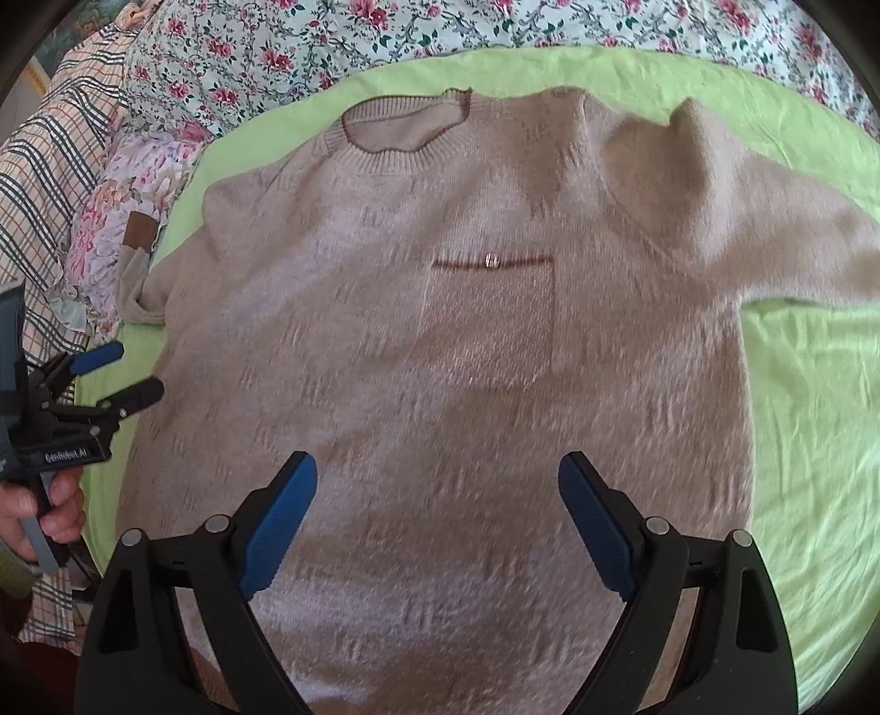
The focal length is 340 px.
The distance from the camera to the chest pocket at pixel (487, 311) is 17.0 cm.
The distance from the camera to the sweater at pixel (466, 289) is 17.7 cm.
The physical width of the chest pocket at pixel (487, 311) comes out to 6.8 cm.
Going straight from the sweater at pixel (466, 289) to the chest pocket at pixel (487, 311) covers 1.8 cm.
